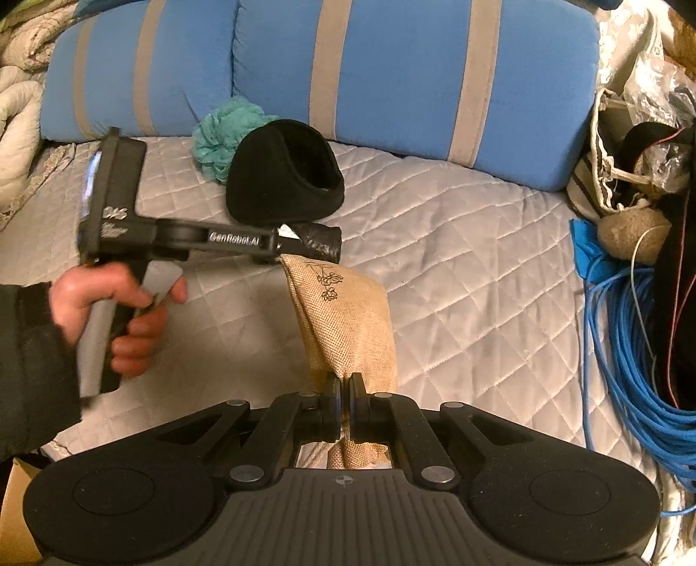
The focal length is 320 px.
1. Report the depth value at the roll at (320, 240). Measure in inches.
About 12.1 inches.
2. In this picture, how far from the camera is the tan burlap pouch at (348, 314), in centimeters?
About 15.6 centimeters.
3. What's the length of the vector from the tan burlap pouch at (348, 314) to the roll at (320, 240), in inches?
About 6.5 inches.
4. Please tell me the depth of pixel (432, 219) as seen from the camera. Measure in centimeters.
About 36.5 centimeters.
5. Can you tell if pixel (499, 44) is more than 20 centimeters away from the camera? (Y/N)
Y.
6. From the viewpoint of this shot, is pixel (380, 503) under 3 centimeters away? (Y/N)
N.
